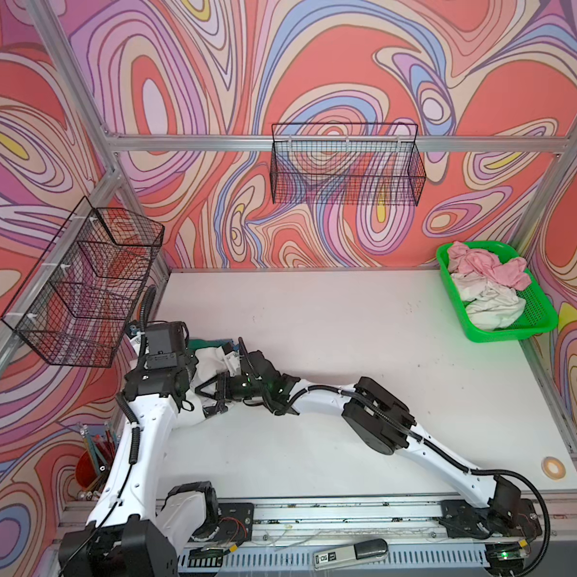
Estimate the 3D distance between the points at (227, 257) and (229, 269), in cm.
5.3
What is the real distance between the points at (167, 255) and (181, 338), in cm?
68.9
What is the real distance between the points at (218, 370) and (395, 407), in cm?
46.0
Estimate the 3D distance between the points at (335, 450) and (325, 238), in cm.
67.1
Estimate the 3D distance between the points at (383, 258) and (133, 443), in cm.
98.5
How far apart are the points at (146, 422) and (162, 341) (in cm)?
15.5
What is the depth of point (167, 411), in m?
0.522
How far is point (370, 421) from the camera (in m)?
0.640
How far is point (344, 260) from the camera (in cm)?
126.8
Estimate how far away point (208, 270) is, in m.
1.278
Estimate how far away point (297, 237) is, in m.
1.191
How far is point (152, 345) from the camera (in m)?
0.602
